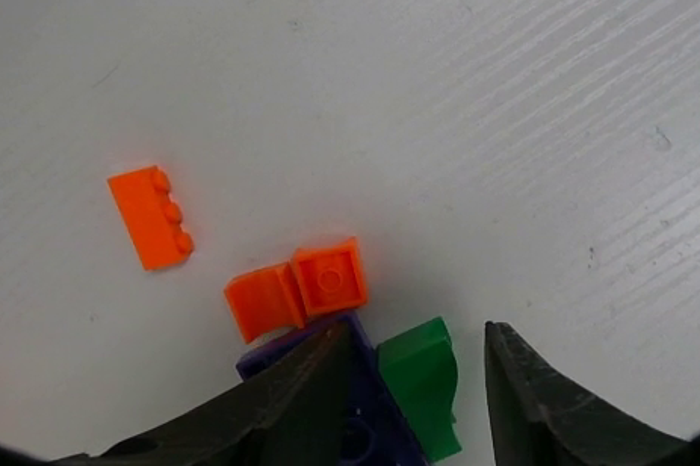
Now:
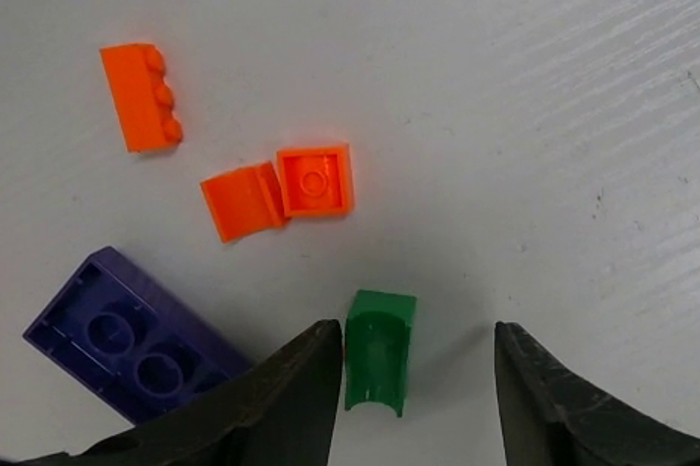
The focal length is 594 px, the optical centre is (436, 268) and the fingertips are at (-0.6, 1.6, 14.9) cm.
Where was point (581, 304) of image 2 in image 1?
[587, 347]
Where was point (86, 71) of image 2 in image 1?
[93, 198]
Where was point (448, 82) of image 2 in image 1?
[441, 164]
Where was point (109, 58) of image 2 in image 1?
[117, 185]
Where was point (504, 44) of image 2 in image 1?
[488, 124]
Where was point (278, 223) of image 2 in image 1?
[300, 320]
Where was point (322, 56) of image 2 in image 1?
[322, 158]
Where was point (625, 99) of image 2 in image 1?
[604, 158]
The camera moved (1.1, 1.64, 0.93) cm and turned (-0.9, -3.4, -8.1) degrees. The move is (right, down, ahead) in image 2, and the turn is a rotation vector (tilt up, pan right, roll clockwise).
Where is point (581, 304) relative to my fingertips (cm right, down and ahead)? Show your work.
In image 1: (587, 347)
Lens distortion: small
Without the rotation = (587, 347) rotated by (0.9, 3.4, 8.1) degrees = (612, 362)
Disparity in y = 362 − 304 = 58 px
Pixels from centre = 362 − 268 = 94 px
Depth = (focal length × move down − pixels from centre × move ahead) / disparity = (594 × 1.64 − 94 × 0.93) / 58 = (974.16 − 87.42) / 58 = 886.74 / 58 = 15.3 cm
Right of the camera = (x − centre x) × depth / focal length = (581 − 436) × 15.3 / 594 = 3.7 cm
Down from the camera = (y − centre y) × depth / focal length = (304 − 268) × 15.3 / 594 = 0.9 cm
Offset = (right, down, depth) − fingertips = (3.7, 0.9, 15.3) − (-0.6, 1.6, 14.9) = (4.3, -0.7, 0.4) cm
Between the fingers? maybe
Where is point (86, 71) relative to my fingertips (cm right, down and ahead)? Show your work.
In image 1: (93, 198)
Lens distortion: small
Without the rotation = (93, 198) rotated by (0.9, 3.4, 8.1) degrees = (151, 147)
Disparity in y = 147 − 71 = 76 px
Pixels from centre = 147 − 268 = -121 px
Depth = (focal length × move down − pixels from centre × move ahead) / disparity = (594 × 1.64 − (-121) × 0.93) / 76 = (974.16 − (-112.53)) / 76 = 1086.69 / 76 = 14.3 cm
Right of the camera = (x − centre x) × depth / focal length = (86 − 436) × 14.3 / 594 = -8.4 cm
Down from the camera = (y − centre y) × depth / focal length = (71 − 268) × 14.3 / 594 = -4.7 cm
Offset = (right, down, depth) − fingertips = (-8.4, -4.7, 14.3) − (-0.6, 1.6, 14.9) = (-7.8, -6.3, -0.6) cm
Between the fingers? no
